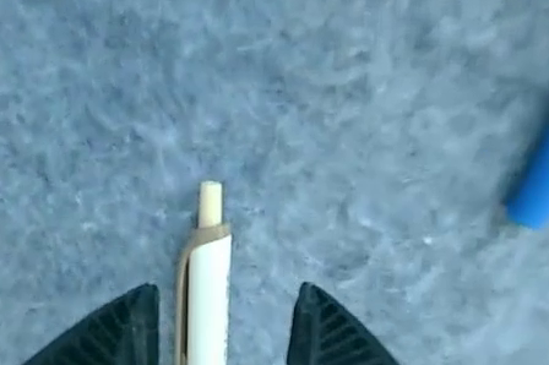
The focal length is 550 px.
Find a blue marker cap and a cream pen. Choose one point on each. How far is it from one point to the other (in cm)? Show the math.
Blue marker cap: at (544, 175), depth ≈ 12.7 cm
Cream pen: at (208, 309), depth ≈ 13.7 cm
Difference in the image plane ≈ 8.4 cm
Depth difference = 13.7 − 12.7 = 1.0 cm
Distance = √(difference in the image plane² + depth difference²) = √(8.4² + 1.0²) = 8.5 cm
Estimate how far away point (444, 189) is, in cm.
13.7
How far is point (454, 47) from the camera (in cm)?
12.8
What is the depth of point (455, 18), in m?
0.127
